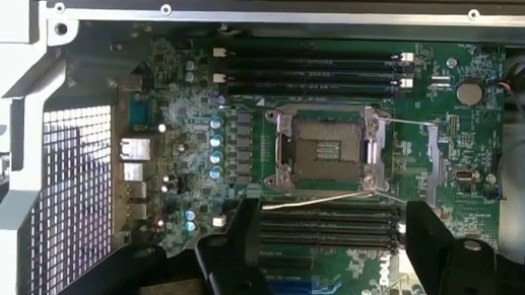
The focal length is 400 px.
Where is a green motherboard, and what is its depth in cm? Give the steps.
Position in the image: (281, 122)
Endpoints: (145, 173), (496, 181)
Size in pixels = sqrt((496 - 145)^2 + (181 - 173)^2) = 351 px
Actual size: about 28.6 cm
Distance from the camera = focal length * actual size / size in pixels = 400 * 28.6 / 351 = 32.6 cm
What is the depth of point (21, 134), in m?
0.201
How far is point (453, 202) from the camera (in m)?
0.328
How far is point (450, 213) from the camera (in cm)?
32.8
